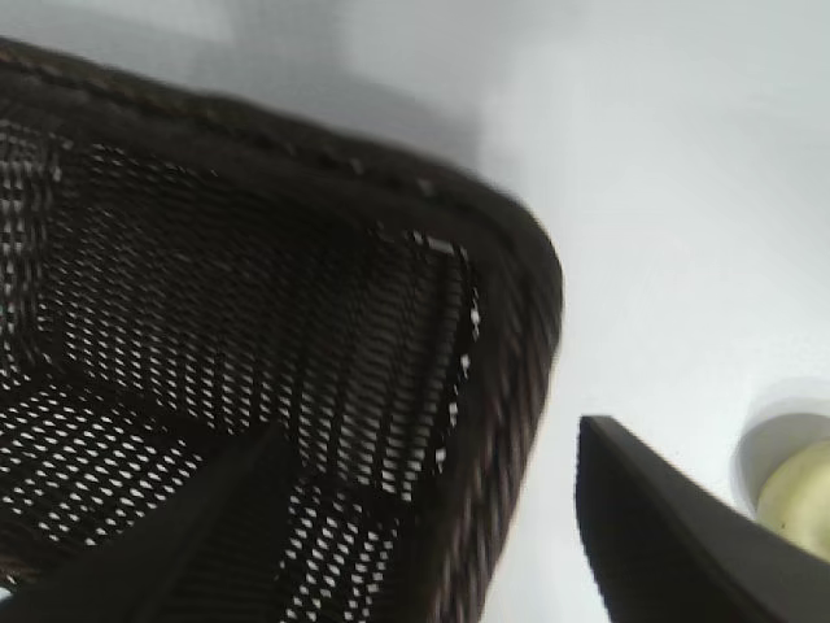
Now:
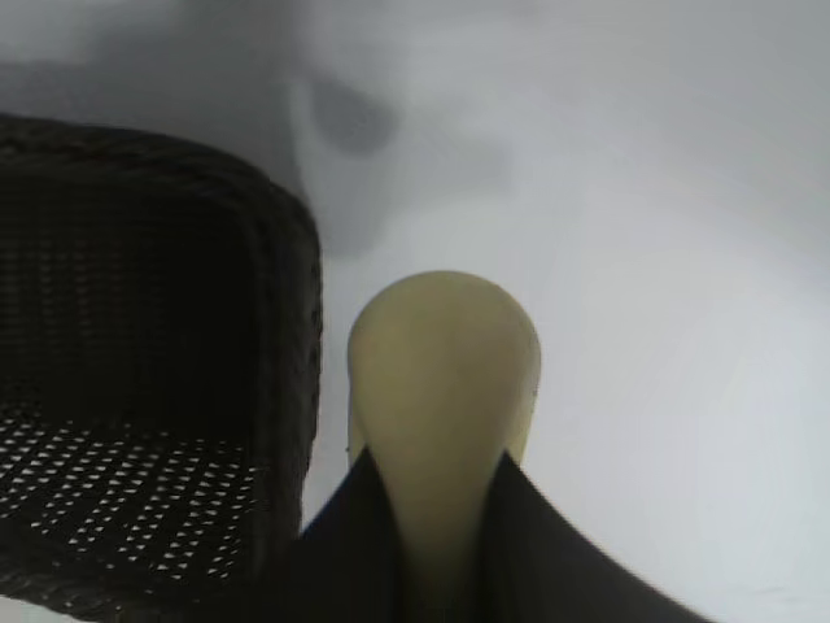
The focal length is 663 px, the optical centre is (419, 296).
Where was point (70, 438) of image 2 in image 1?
[188, 461]
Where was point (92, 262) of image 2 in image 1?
[256, 288]
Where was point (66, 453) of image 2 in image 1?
[184, 478]
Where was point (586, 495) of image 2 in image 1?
out of view
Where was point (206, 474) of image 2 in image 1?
[326, 530]
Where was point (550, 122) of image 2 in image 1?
[769, 244]
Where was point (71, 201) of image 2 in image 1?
[251, 224]
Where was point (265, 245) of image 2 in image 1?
[529, 324]
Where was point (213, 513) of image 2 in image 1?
[333, 576]
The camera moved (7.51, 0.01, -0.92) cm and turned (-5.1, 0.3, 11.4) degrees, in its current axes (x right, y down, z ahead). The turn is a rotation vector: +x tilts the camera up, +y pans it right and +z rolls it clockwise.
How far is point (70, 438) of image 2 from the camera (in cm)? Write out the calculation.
Same point in image 1: (188, 461)
Lens distortion: small
Without the rotation = (188, 461) rotated by (5.1, -0.3, -11.4) degrees = (220, 442)
Disparity in x = 220 - 70 = 150 px
Pixels from centre = 220 - 419 = -199 px
Depth = (focal length · move right - pixels from centre · move ahead) / disparity = (663 · 7.51 - (-199) · (-0.92)) / 150 = (4979.13 - 183.08) / 150 = 4796.05 / 150 = 32.0 cm
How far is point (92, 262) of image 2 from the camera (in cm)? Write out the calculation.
Same point in image 1: (256, 288)
Lens distortion: small
Without the rotation = (256, 288) rotated by (5.1, -0.3, -11.4) degrees = (248, 262)
Disparity in x = 248 - 92 = 156 px
Pixels from centre = 248 - 419 = -171 px
Depth = (focal length · move right - pixels from centre · move ahead) / disparity = (663 · 7.51 - (-171) · (-0.92)) / 156 = (4979.13 - 157.32) / 156 = 4821.81 / 156 = 30.9 cm
